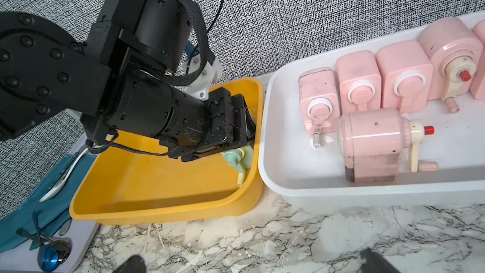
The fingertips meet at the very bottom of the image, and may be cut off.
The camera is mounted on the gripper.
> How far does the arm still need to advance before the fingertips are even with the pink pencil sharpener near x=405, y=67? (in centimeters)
23.8 centimeters.
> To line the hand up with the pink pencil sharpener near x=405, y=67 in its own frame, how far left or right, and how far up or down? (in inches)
7.7 inches right, 1.6 inches up.
